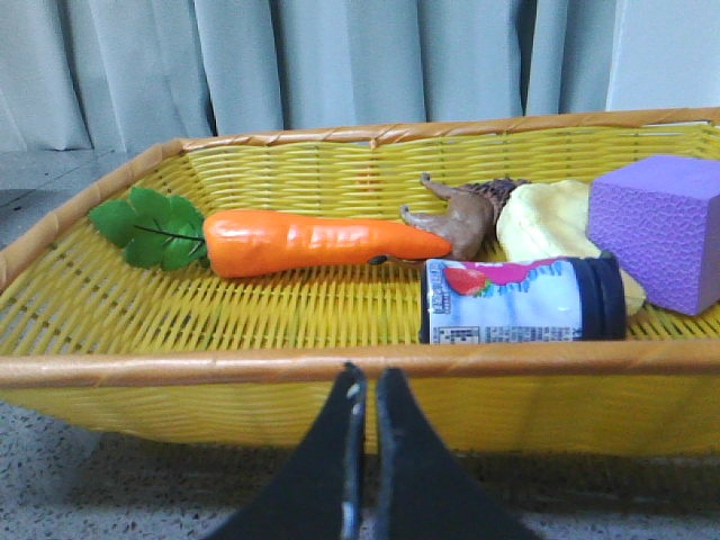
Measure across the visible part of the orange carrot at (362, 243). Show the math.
Physical span ≈ 14.0 cm
Edges: (206, 243), (450, 243)
Span in pixels = 450 − 206 = 244 px
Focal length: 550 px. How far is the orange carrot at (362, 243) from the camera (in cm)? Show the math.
Distance = focal length × physical span / span in pixels = 550 × 14.0 / 244 = 31.6 cm
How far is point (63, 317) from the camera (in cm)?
24.0
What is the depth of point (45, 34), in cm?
61.0
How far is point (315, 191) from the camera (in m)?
0.399
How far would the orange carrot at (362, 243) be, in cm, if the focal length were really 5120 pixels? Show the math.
Distance = focal length × physical span / span in pixels = 5120 × 14.0 / 244 = 293.8 cm
